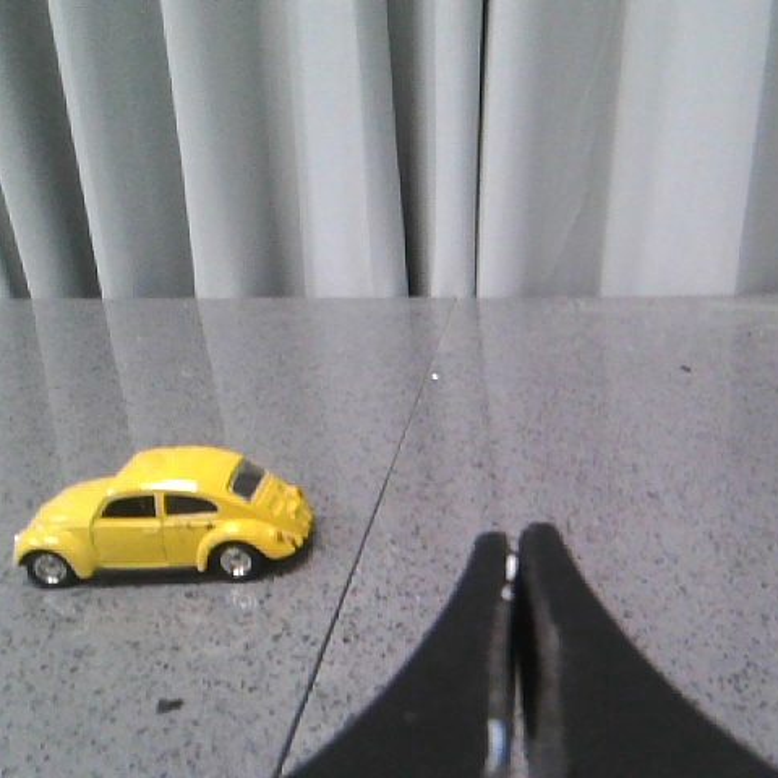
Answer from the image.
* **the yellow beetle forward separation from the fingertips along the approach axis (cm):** 16.4
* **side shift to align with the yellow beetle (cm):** left: 12.5
